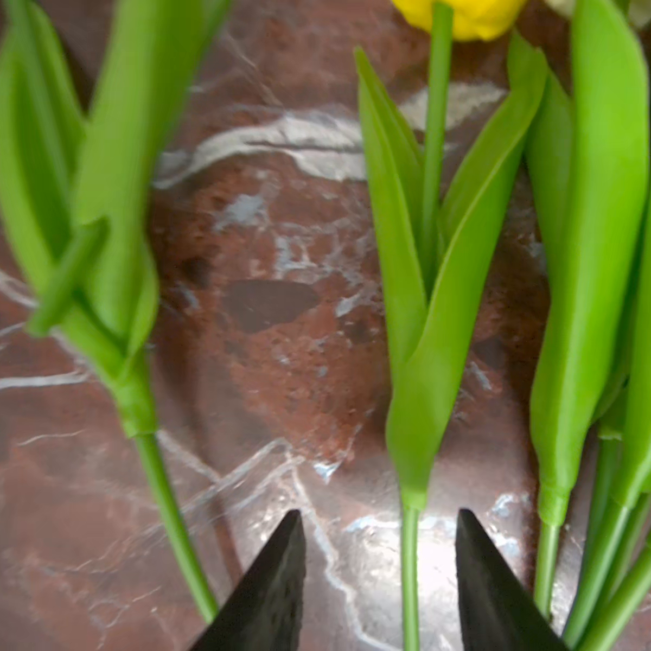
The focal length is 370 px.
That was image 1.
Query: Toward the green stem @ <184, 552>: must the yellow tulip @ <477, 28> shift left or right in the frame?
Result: left
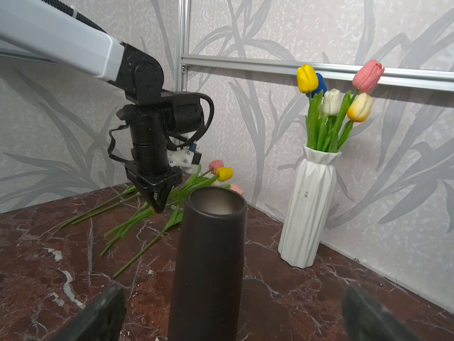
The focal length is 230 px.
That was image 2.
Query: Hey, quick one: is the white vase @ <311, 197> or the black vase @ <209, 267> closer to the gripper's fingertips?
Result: the black vase
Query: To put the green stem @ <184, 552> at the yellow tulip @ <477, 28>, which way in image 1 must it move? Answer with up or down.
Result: up
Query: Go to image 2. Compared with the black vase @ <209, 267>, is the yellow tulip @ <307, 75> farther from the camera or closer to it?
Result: farther
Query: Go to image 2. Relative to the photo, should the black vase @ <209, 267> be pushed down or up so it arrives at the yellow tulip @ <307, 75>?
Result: up
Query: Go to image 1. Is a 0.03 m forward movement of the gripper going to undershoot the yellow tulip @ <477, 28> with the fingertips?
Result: yes
